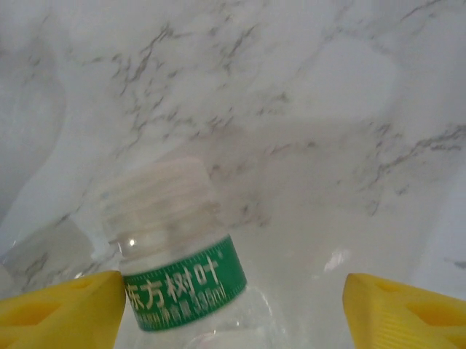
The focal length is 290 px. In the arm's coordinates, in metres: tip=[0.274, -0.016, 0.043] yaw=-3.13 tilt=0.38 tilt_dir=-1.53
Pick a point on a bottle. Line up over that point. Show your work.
Bottle: pixel (193, 301)
Where the gripper would land: (234, 287)
Offset right in the picture ~ -0.013 m
Offset up in the picture ~ -0.001 m
Picture right, in the arm's axes = (cos(yaw), sin(yaw)) = (cos(-3.13), sin(-3.13)) = (-1.000, -0.012)
Picture up, in the arm's axes = (-sin(yaw), cos(yaw)) = (0.012, -1.000)
Move = offset right * picture right + offset up * picture up = -0.013 * (-1.000, -0.012) + (-0.001) * (0.012, -1.000) = (0.013, 0.001) m
New position = tip + move = (0.274, -0.016) + (0.013, 0.001) = (0.287, -0.015) m
Distance to move = sqrt(0.013**2 + 0.001**2) = 0.013 m
Lined up already (within 0.02 m)? 0.013 < 0.02, so yes
